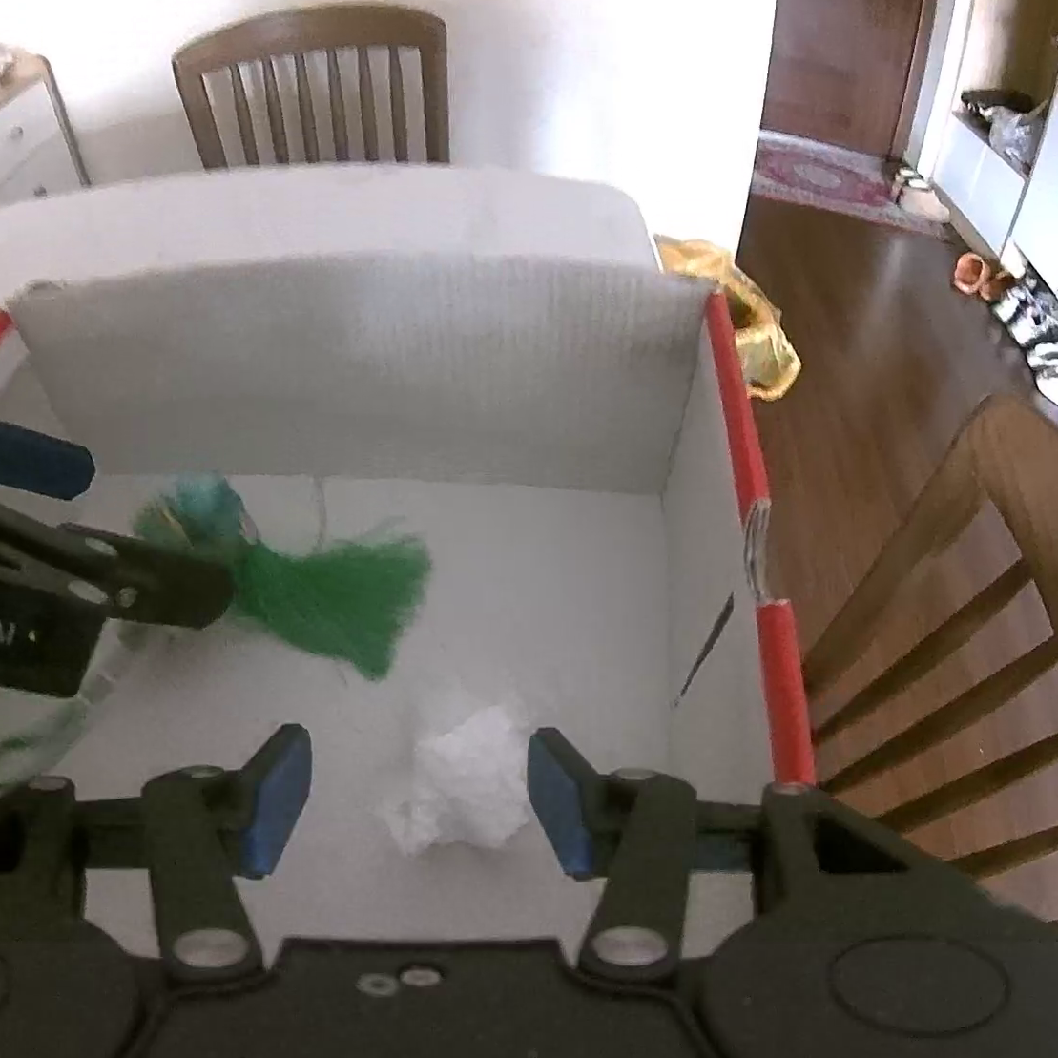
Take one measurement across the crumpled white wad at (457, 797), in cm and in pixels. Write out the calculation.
Physical size ≈ 3.9 cm
Edges: (451, 726), (461, 842)
Size in the image = √((461 − 451)² + (842 − 726)²) = 116 px
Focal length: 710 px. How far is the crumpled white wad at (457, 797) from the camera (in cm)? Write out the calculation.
Distance from the camera = focal length × physical size / size in the image = 710 × 3.9 / 116 = 23.9 cm
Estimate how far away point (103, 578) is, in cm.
13.0
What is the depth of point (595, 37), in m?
0.87
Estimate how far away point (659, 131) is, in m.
1.00
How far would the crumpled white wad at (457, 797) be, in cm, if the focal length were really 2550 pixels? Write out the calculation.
Distance from the camera = focal length × physical size / size in the image = 2550 × 3.9 / 116 = 85.7 cm
